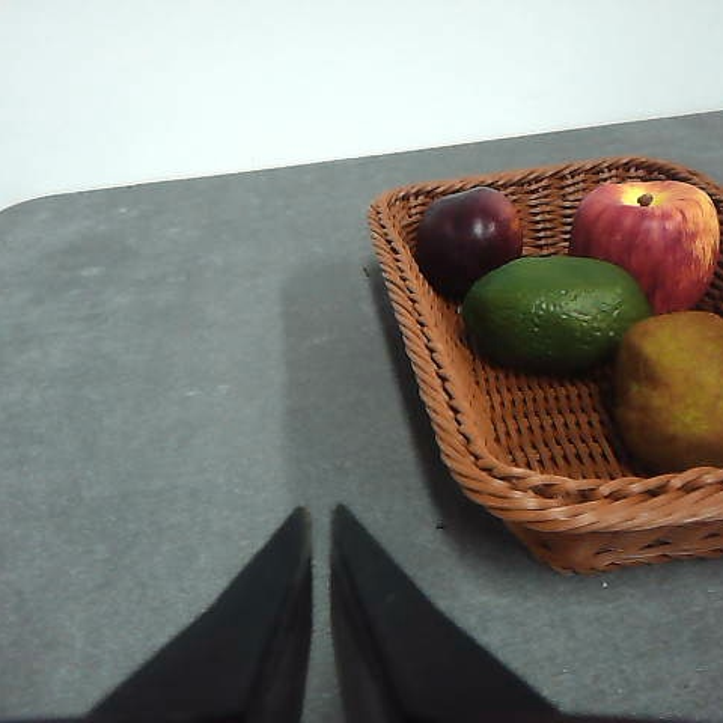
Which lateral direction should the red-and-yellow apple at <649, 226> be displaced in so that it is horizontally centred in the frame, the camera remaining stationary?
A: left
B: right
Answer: A
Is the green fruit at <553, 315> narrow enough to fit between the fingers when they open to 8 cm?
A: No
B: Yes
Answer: B
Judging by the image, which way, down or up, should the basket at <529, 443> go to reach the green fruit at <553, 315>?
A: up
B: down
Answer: A
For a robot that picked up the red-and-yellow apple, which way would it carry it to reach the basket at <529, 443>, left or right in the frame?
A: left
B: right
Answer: A
